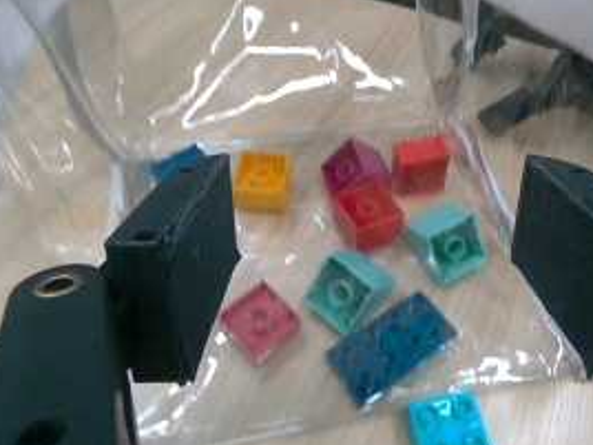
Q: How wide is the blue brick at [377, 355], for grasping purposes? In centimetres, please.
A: 3.0 centimetres
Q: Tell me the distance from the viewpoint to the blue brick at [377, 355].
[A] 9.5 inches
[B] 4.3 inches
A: A
